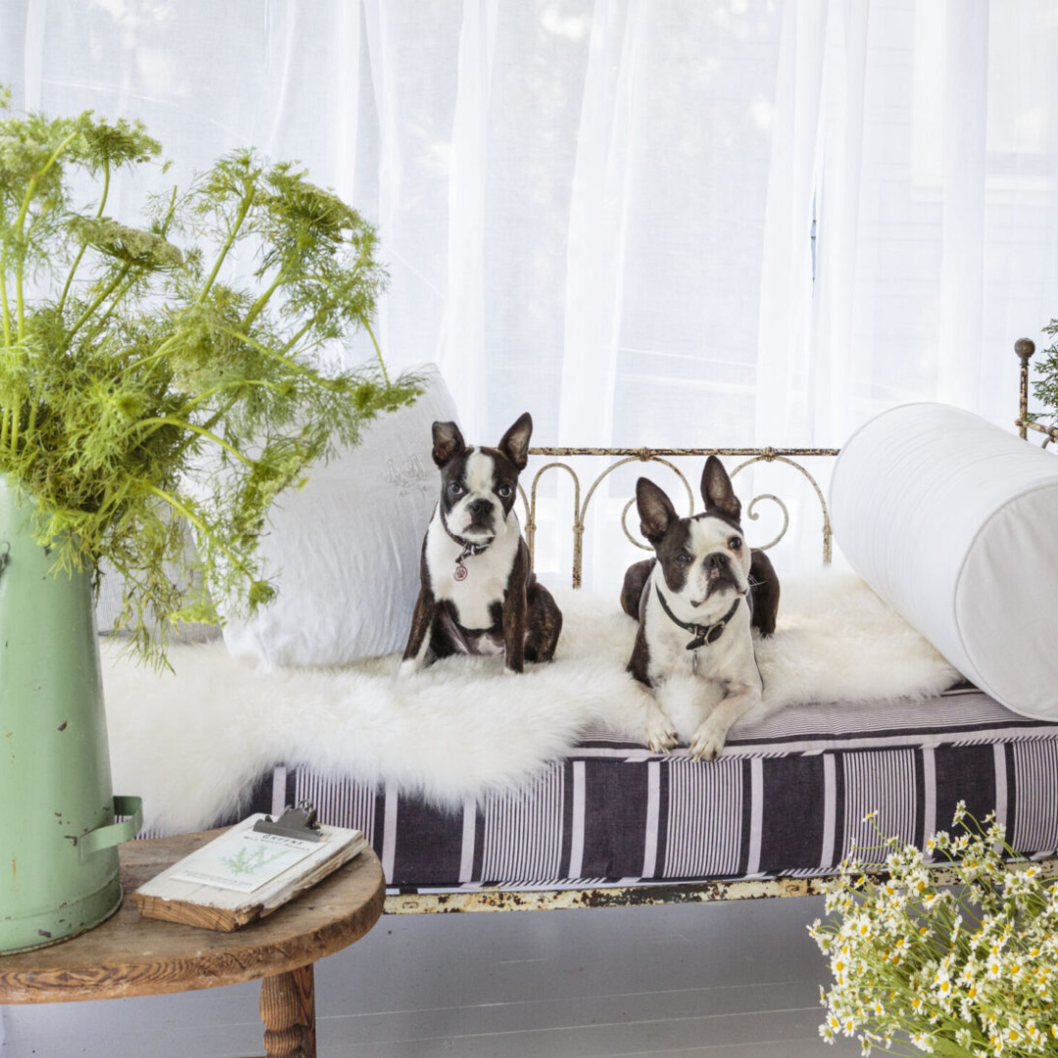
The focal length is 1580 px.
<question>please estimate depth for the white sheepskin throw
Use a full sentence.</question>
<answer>From where the picture was taken, the white sheepskin throw is about 2.05 metres away.</answer>
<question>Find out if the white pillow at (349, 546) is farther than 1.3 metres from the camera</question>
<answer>Yes.</answer>
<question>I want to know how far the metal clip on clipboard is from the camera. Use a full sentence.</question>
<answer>Relative to the camera, the metal clip on clipboard sits at a depth of 1.71 metres.</answer>
